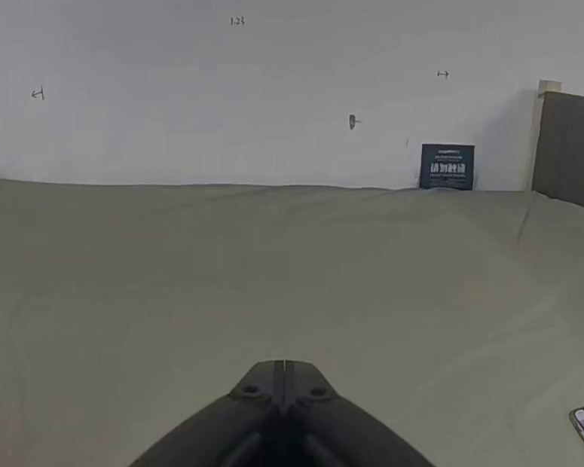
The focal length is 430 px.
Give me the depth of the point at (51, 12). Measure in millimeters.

About 1041 millimeters.

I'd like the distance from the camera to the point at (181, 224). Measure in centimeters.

Around 88.1 centimeters.

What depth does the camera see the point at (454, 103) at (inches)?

I'd estimate 46.5 inches.

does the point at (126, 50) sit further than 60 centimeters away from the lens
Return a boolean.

True

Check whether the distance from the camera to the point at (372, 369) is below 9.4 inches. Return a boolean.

False

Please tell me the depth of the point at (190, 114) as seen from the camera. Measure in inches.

It's roughly 46.2 inches from the lens.

